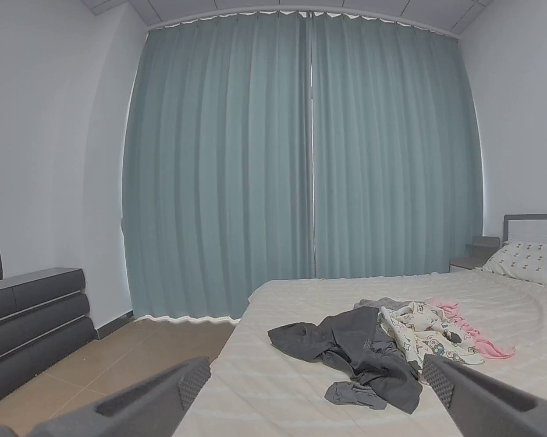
The distance from the camera to the spot at <408, 87> is 1.71 metres.
Between the spot at <434, 162> and the spot at <290, 337>, the nearer to the camera turns out to be the spot at <290, 337>.
The extra depth of the spot at <202, 213> over the spot at <238, 435> is 1.54 metres.
Looking through the camera, the spot at <512, 157> is about 1.22 metres away.
The camera sees the spot at <162, 181> at a depth of 1.87 metres.
